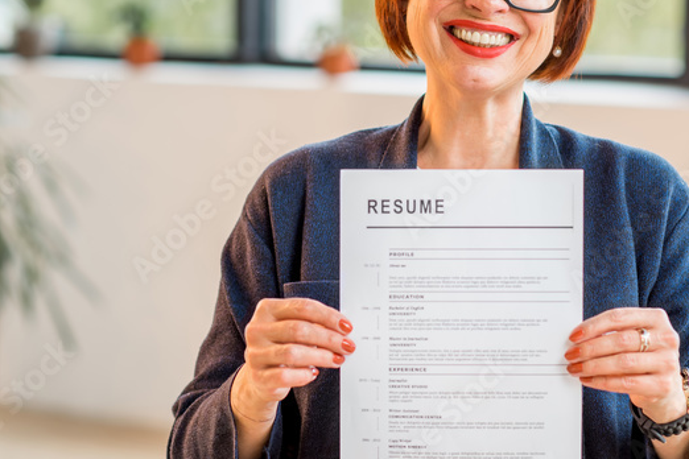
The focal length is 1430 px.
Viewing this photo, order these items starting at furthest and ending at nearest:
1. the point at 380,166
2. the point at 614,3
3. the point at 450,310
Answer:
the point at 614,3 > the point at 380,166 > the point at 450,310

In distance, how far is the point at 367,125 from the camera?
3912 millimetres

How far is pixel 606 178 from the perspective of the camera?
1.61 m

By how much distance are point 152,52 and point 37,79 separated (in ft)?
1.20

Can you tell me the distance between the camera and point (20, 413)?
4.51 metres

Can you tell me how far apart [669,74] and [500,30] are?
95.5 inches

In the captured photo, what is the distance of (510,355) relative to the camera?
1.33m

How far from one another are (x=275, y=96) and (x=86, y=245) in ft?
2.62

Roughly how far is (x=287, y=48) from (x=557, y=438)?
3.23 m

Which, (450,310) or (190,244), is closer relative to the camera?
(450,310)

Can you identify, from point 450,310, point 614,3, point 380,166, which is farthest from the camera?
point 614,3

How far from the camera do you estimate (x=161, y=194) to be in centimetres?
426

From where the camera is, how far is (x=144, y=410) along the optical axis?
4350mm

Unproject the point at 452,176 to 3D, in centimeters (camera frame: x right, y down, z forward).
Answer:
(10, -5, 135)

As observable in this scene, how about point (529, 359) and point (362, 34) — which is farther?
point (362, 34)

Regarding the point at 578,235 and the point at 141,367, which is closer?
the point at 578,235

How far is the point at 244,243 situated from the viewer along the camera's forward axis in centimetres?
164

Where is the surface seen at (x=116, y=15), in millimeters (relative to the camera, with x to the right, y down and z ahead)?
(-735, -692, 4598)

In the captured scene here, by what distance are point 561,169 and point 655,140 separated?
215 cm

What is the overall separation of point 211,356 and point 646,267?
0.49 m

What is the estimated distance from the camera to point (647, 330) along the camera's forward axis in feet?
4.39

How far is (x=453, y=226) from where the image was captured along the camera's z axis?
135 cm

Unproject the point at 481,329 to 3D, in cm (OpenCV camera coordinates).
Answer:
(13, 9, 133)
